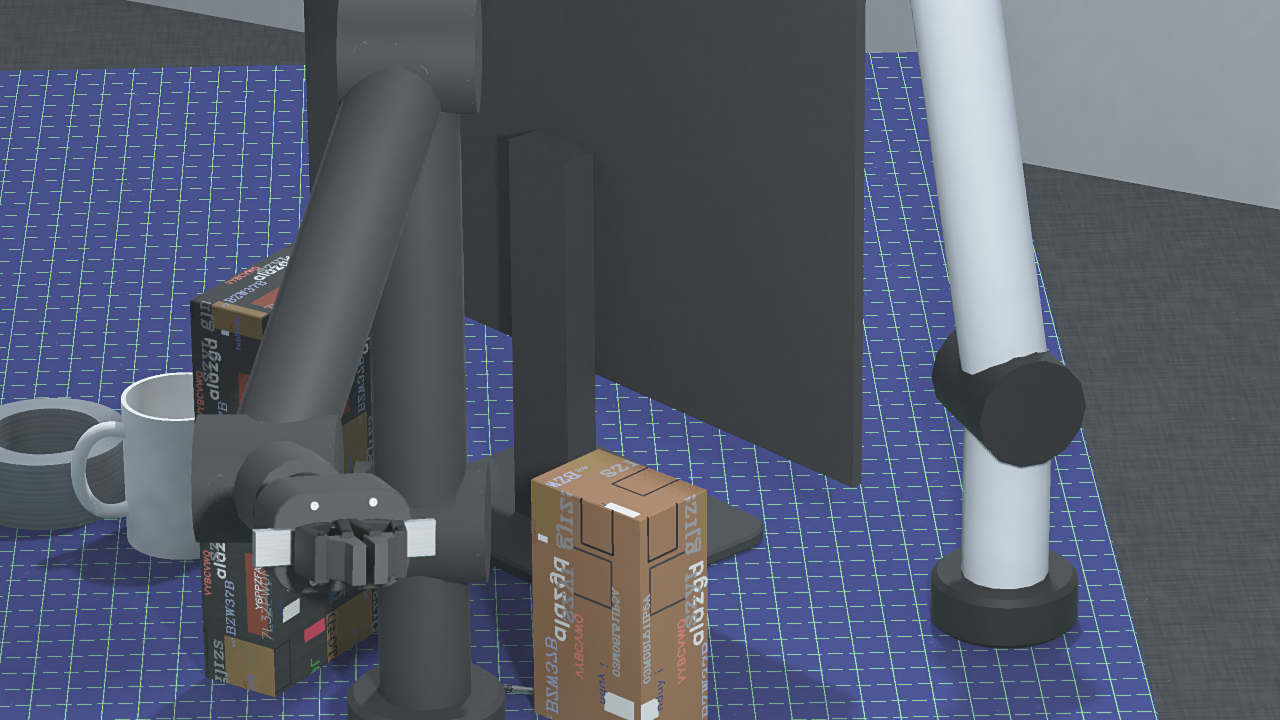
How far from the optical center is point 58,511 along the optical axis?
4029 millimetres

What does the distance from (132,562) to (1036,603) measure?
2.005ft

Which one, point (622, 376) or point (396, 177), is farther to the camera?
point (622, 376)

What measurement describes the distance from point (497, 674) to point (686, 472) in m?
0.332

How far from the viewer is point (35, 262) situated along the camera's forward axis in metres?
4.463

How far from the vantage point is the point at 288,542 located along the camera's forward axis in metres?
3.301

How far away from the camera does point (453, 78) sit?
11.563ft

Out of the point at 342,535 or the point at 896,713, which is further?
the point at 896,713

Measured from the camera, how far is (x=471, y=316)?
4052mm

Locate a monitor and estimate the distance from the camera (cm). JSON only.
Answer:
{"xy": [660, 226], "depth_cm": 387.2}

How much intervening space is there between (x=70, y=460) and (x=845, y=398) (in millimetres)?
569

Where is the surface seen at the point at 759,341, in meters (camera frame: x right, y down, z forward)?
(0.077, -0.012, 3.828)

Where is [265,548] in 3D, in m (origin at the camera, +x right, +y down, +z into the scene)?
(-0.207, 0.104, 3.297)

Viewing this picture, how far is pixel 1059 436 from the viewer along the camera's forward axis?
3.812 metres

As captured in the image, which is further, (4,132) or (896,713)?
(4,132)

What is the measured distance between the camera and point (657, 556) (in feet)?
12.067

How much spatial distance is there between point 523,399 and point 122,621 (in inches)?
12.22

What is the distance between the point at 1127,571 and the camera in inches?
231.85
